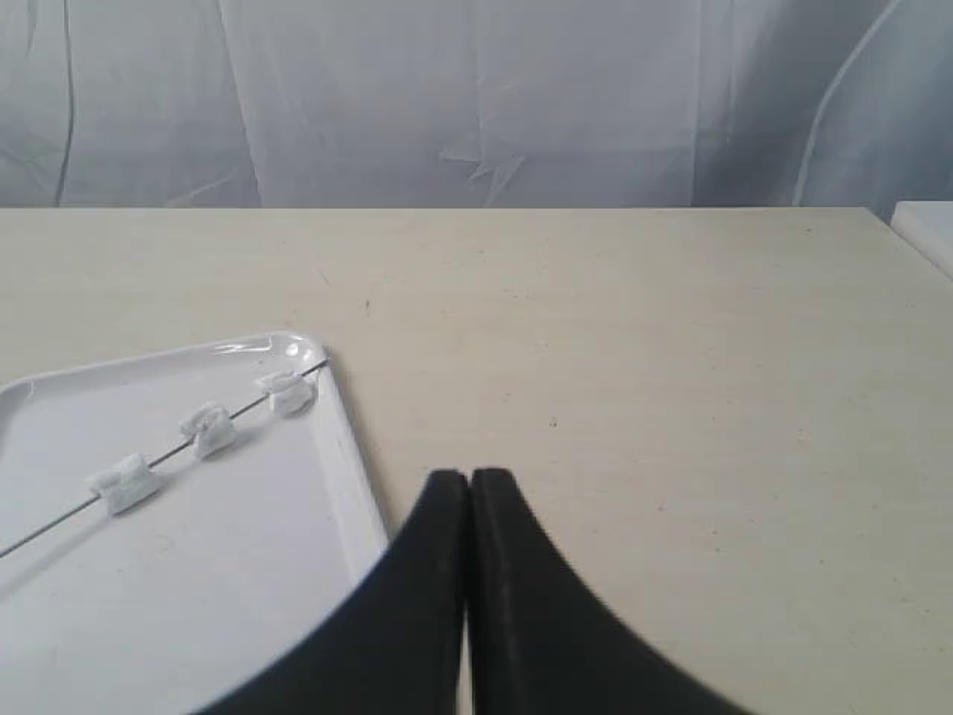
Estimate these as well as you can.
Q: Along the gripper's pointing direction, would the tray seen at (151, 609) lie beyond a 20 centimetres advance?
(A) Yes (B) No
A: (B) No
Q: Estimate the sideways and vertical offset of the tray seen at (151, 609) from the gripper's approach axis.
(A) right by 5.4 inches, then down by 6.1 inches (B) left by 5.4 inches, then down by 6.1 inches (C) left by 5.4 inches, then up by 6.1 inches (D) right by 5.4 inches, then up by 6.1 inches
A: (B) left by 5.4 inches, then down by 6.1 inches
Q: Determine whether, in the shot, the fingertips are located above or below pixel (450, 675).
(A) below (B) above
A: (B) above
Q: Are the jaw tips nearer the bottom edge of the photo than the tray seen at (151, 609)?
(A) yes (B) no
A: (B) no
